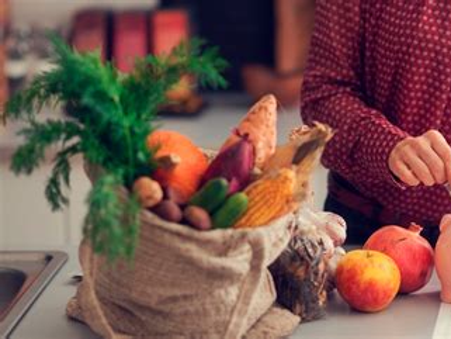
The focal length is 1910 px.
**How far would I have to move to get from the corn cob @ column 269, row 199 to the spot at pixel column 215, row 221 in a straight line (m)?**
0.07 m

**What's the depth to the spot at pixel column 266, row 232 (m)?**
2.18 m

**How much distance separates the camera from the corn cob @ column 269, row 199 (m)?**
2.18 m

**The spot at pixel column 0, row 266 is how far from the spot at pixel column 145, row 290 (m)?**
0.54 m

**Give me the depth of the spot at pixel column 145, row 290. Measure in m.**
2.18 m

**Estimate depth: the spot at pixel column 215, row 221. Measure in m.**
2.16 m

